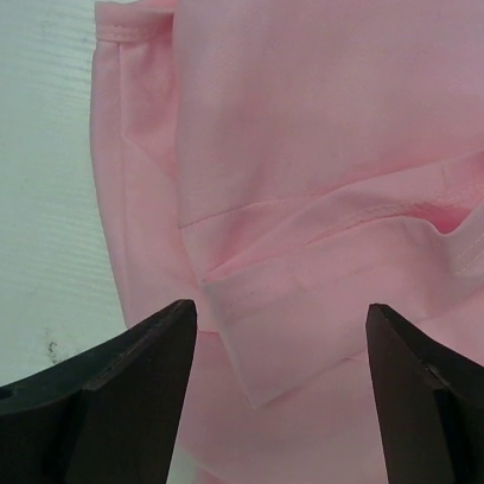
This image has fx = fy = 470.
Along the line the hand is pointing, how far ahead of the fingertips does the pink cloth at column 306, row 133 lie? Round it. approximately 9 cm
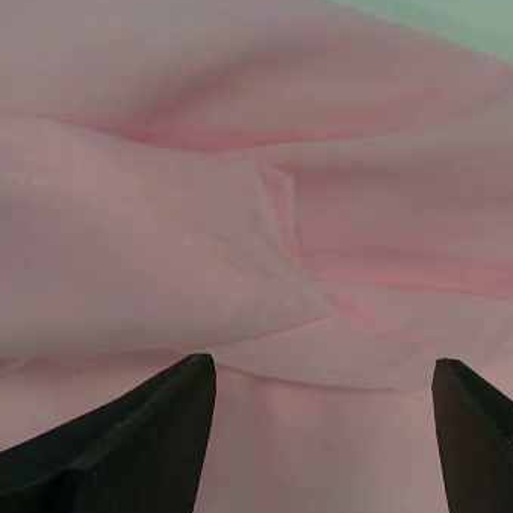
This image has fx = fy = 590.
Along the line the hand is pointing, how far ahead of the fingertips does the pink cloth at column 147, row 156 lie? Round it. approximately 7 cm
